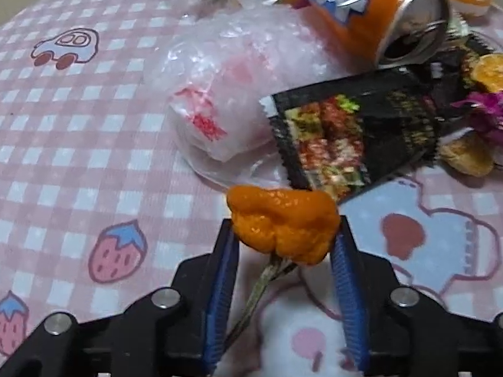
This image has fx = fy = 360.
Width of the black snack wrapper near column 345, row 135 please.
Options: 8.3 cm | 5.0 cm
Answer: 5.0 cm
how far away is the orange can near column 388, row 15 from the black snack wrapper near column 345, row 135
Options: 5.5 cm | 23.2 cm | 11.3 cm | 2.7 cm
Answer: 5.5 cm
How far into the scene is the black snack wrapper near column 345, row 135, counting from the camera?
Options: 15.6 cm | 7.6 cm | 10.9 cm
Answer: 15.6 cm
